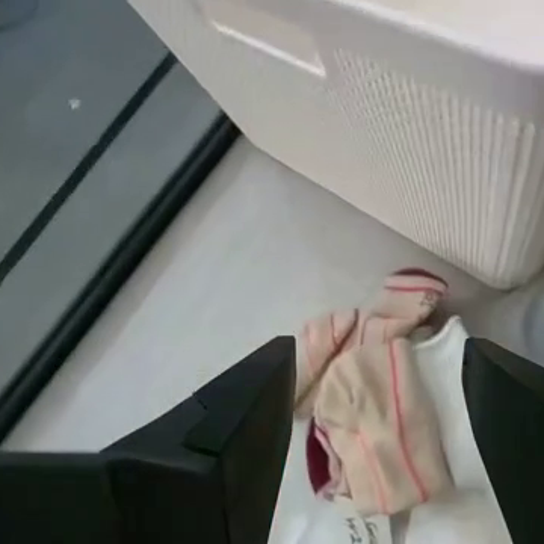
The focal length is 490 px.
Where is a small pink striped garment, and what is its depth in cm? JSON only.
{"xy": [375, 458], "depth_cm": 24.9}
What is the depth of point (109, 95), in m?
1.868
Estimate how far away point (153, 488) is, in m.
0.044
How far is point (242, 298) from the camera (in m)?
0.373
